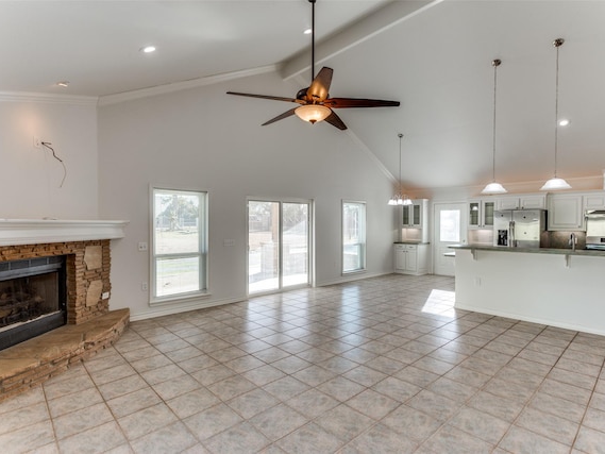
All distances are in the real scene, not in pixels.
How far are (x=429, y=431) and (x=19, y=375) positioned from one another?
3.41m

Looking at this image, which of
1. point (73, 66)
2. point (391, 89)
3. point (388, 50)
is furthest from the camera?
point (391, 89)

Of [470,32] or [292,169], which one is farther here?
[292,169]

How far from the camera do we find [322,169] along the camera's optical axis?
24.3 ft

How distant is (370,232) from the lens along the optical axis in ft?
28.3

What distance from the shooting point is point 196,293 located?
5.77 m

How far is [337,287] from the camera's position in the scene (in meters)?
7.43

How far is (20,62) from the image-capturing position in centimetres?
304

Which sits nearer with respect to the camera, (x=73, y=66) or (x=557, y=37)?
(x=73, y=66)

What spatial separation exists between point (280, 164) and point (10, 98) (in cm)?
395

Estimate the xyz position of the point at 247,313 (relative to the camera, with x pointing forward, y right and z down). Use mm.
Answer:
(5516, -877, 1380)

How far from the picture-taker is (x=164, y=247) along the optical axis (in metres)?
5.45

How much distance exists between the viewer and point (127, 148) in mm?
4904

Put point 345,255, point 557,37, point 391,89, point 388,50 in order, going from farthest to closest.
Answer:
point 345,255 → point 391,89 → point 388,50 → point 557,37

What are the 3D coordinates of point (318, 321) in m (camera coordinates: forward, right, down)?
(5.03, 0.24, 1.39)

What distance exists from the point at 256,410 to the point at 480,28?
4873 mm

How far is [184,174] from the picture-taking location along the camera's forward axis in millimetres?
5449

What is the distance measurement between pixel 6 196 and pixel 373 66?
5077 mm

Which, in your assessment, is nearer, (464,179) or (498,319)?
(498,319)

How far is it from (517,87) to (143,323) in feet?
21.2

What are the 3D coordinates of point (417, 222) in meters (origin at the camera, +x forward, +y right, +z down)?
(9.24, 3.16, -0.12)

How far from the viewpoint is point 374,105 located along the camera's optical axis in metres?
3.61

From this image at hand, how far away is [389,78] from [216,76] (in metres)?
2.74
